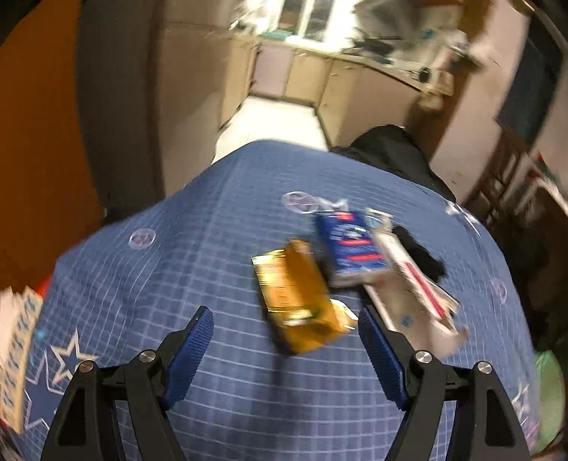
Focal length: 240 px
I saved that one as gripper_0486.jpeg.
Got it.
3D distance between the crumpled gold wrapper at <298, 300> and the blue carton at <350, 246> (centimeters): 7
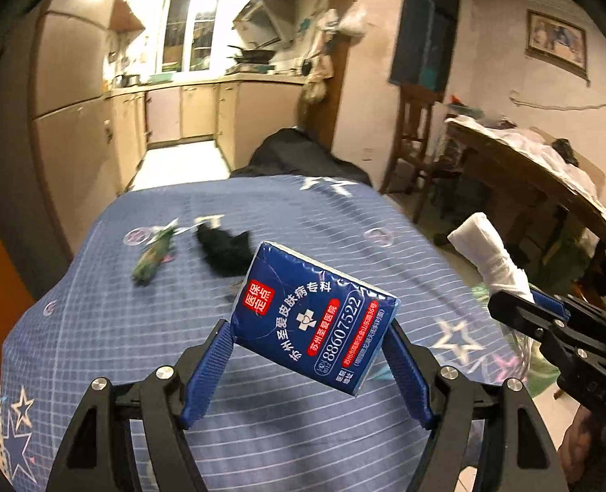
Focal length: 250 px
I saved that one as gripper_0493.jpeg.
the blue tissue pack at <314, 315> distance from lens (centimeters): 10
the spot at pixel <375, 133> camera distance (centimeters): 159
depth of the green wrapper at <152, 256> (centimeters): 26
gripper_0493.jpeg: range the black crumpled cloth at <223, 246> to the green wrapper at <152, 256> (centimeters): 9
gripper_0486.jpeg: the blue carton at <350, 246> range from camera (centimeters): 20
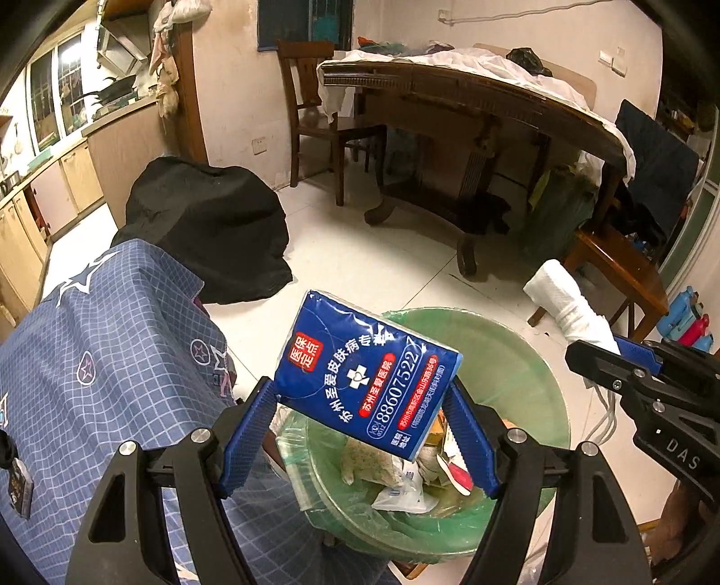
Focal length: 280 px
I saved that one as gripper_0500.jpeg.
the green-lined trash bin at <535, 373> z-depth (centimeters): 24
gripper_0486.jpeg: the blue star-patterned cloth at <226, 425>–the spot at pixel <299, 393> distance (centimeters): 6
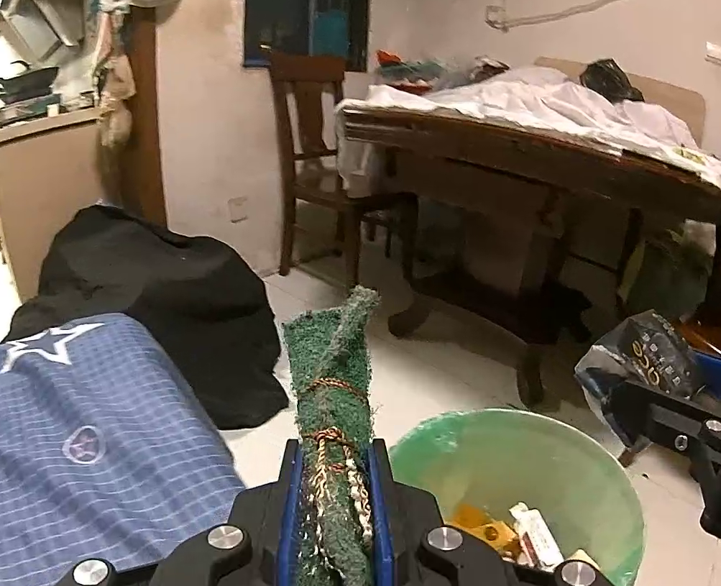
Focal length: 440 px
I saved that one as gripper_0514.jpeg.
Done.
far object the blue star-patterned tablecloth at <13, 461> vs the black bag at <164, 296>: black bag
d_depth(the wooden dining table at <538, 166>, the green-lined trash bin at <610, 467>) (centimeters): 35
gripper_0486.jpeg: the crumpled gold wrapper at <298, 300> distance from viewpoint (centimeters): 18
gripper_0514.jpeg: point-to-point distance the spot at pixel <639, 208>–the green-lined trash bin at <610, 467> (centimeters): 48
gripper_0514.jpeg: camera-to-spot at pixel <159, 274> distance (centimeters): 115
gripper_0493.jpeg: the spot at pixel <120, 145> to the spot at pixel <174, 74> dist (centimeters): 197
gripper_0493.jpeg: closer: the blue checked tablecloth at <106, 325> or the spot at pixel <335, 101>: blue checked tablecloth at <106, 325>
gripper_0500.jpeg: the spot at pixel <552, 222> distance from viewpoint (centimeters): 105
